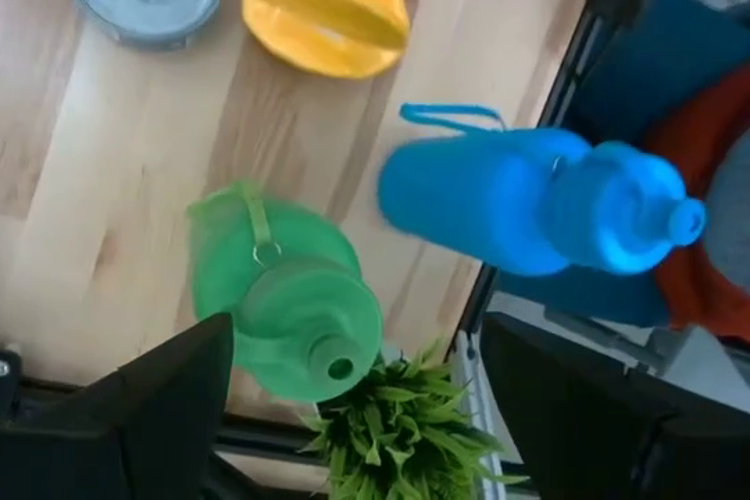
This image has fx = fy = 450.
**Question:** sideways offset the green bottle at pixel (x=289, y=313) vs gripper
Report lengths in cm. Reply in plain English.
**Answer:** Measured sideways from the fingers, the position of the green bottle at pixel (x=289, y=313) is 2.0cm to the left.

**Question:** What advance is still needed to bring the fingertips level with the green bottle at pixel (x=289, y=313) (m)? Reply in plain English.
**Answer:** Along the gripper's pointing direction, the green bottle at pixel (x=289, y=313) lies ahead of the fingertips by 0.024m.

